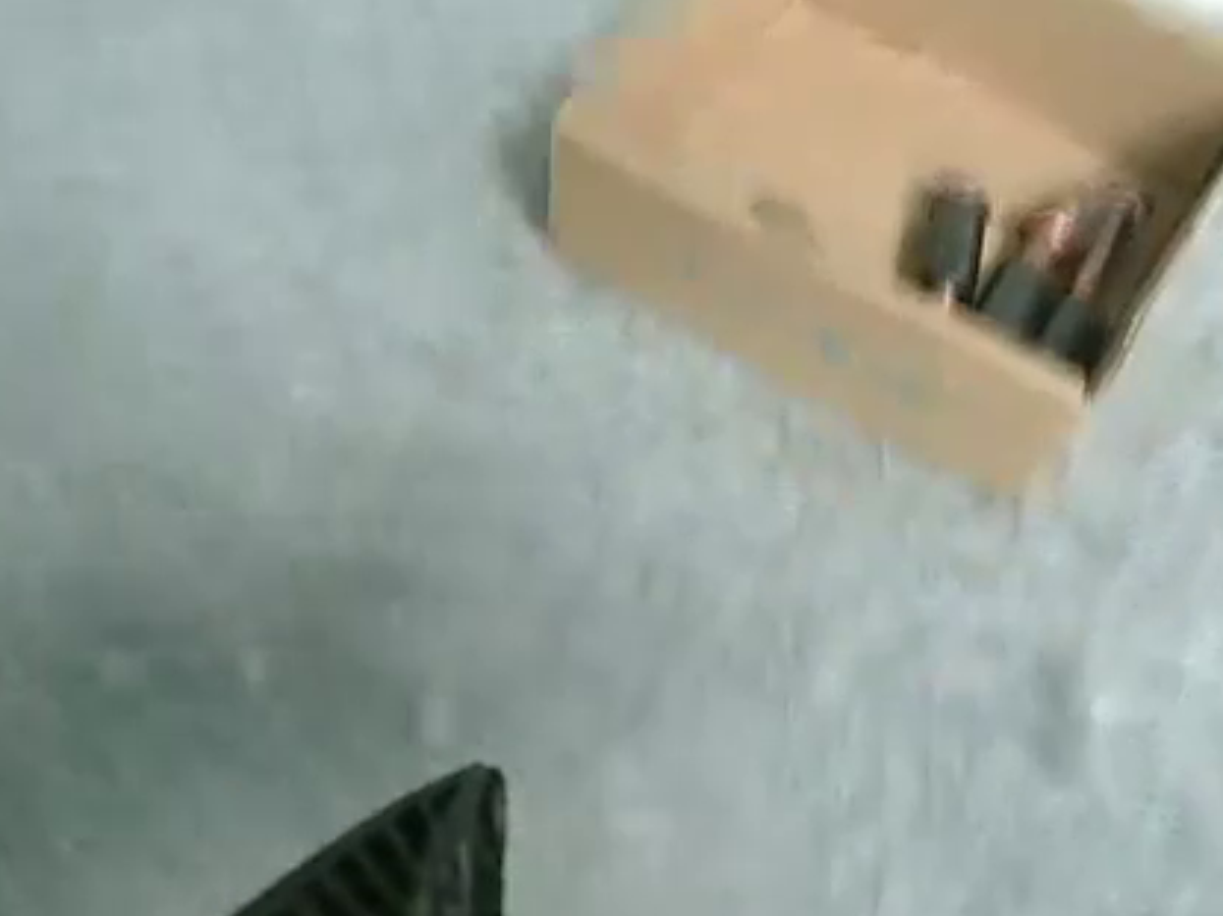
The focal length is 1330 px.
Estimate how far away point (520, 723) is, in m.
0.306
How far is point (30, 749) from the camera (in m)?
0.296
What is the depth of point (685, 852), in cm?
29.5
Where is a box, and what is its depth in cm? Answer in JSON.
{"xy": [797, 298], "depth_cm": 33.2}
